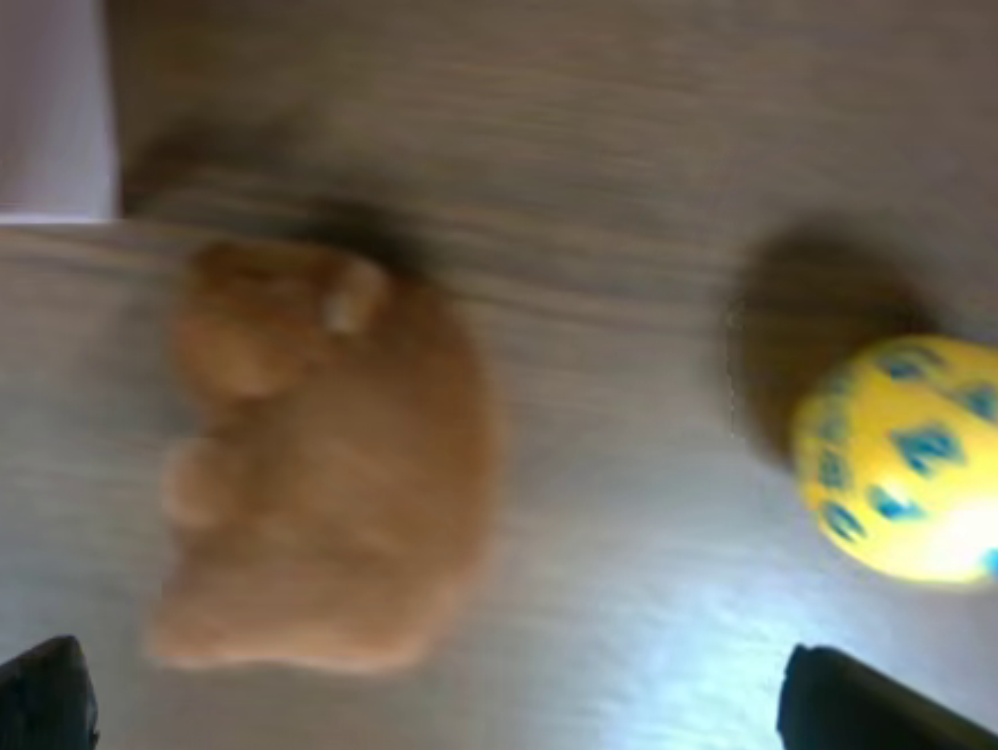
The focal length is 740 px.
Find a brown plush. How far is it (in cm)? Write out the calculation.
Location: (329, 486)
Edges: (313, 666), (346, 255)
Size in the image = √((346 − 313)² + (666 − 255)²) = 412 px
Actual size ≈ 10.0 cm
Distance = focal length × actual size / size in the image = 740 × 10.0 / 412 = 18.0 cm
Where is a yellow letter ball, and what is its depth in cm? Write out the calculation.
Location: (942, 452)
Edges: (944, 338), (944, 582)
Size in the image = 582 − 338 = 244 px
Actual size ≈ 6.3 cm
Distance = focal length × actual size / size in the image = 740 × 6.3 / 244 = 19.1 cm
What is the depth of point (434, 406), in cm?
18.8
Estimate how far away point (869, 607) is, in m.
0.244
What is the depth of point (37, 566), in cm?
25.0
